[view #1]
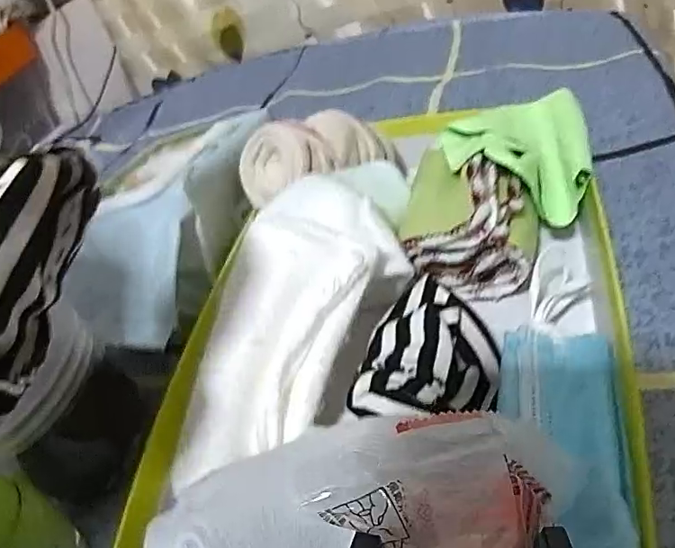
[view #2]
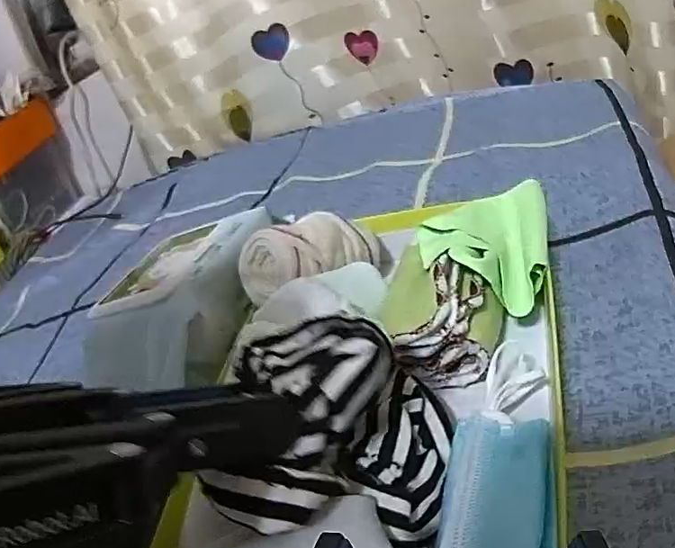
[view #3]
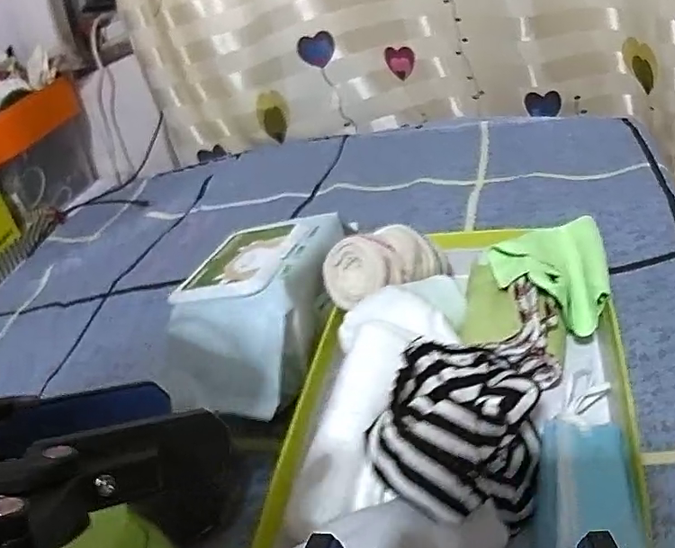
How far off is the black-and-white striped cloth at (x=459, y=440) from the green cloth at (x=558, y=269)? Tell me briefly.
Looks like 5.6 inches.
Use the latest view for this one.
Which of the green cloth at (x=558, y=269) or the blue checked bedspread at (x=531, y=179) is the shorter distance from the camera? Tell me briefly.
Going with the green cloth.
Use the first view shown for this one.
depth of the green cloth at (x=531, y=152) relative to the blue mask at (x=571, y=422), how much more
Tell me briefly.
Something like 3.9 inches.
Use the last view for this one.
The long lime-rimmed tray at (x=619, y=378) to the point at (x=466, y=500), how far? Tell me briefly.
Around 4.2 inches.
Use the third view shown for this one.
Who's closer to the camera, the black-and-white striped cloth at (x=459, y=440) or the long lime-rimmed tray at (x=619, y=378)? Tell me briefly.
The closer one is the black-and-white striped cloth.
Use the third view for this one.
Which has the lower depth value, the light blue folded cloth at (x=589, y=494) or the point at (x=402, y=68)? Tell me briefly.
The light blue folded cloth at (x=589, y=494), it seems.
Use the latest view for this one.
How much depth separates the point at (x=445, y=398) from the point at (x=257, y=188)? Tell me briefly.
16.5 inches behind.
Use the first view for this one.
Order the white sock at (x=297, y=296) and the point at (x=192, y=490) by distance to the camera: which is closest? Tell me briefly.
The point at (x=192, y=490).
